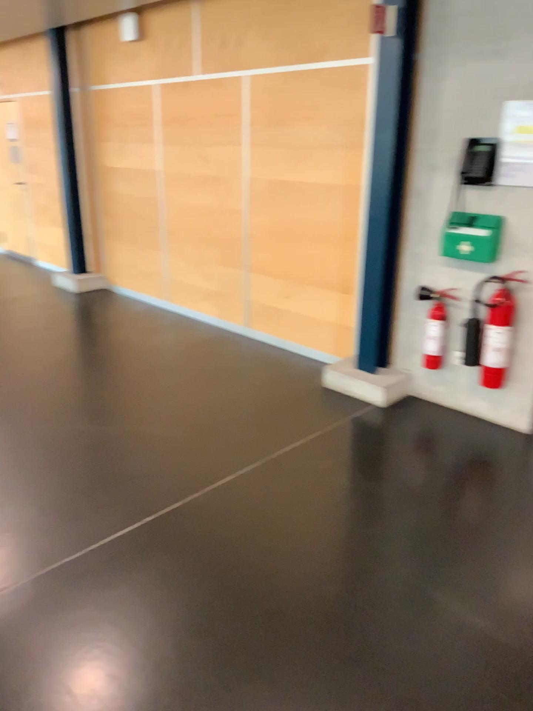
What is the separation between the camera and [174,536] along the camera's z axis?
8.22 ft

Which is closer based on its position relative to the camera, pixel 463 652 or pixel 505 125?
pixel 463 652

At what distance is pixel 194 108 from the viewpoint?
15.5 ft

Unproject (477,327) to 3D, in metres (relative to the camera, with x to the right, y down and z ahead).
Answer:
(1.27, -0.12, 3.51)

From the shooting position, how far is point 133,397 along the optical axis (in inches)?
152

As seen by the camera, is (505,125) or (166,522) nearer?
(166,522)

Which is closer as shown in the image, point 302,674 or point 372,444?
point 302,674

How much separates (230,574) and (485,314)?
2000mm

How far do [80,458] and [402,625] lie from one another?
1836mm

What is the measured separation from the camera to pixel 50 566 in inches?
90.8

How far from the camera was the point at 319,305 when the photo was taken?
4.43m

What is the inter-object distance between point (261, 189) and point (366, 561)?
10.1 feet

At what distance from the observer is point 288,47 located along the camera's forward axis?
397 cm

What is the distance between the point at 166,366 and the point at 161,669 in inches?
105

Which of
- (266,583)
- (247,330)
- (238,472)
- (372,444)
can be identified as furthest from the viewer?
(247,330)

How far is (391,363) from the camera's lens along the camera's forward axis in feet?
12.8

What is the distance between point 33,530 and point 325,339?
2.58m

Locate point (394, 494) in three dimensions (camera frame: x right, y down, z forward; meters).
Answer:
(0.62, 0.70, 2.82)

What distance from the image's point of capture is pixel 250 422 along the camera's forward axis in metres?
3.53

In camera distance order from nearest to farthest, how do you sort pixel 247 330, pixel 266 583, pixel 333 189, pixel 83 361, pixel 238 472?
pixel 266 583 < pixel 238 472 < pixel 333 189 < pixel 83 361 < pixel 247 330

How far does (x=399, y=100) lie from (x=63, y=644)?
320 cm

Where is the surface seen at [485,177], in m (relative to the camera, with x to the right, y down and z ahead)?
(1.22, -0.94, 3.24)

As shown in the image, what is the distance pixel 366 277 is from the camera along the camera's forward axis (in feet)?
12.2
